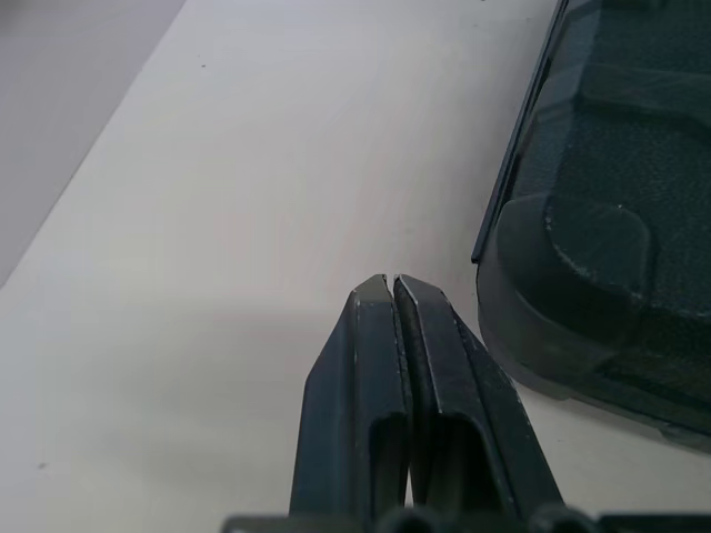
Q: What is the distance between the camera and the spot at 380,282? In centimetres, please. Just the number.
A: 9.2
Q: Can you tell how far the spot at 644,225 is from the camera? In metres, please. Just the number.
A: 0.098
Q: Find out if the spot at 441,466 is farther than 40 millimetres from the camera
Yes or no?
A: Yes
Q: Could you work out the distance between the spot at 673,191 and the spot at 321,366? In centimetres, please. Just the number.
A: 9.3
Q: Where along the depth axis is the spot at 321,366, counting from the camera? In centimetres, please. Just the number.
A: 7.0
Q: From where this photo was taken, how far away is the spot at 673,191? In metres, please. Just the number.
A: 0.102
